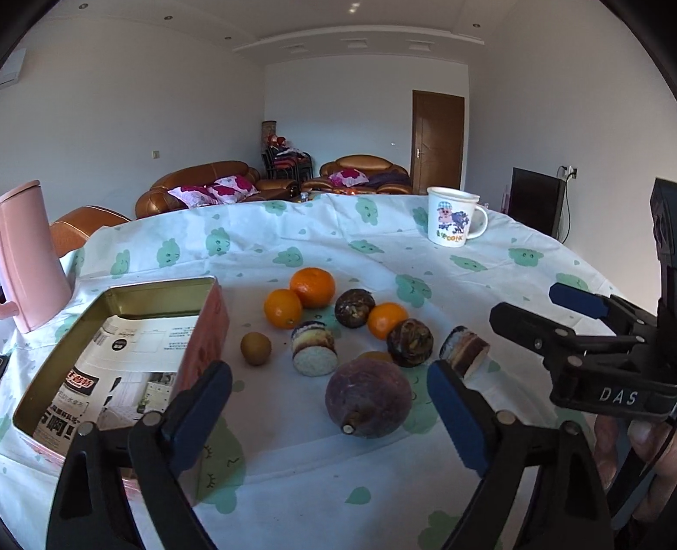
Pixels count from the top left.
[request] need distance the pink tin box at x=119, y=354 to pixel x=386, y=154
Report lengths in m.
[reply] 4.535 m
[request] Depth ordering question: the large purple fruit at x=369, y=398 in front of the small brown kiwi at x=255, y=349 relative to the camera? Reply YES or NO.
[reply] YES
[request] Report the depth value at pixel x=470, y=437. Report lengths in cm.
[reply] 6.2 cm
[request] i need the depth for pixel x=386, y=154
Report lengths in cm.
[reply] 407.3 cm
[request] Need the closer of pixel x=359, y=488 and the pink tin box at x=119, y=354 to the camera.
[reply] Pixel x=359, y=488
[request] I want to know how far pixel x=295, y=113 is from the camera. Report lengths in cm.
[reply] 404.3 cm
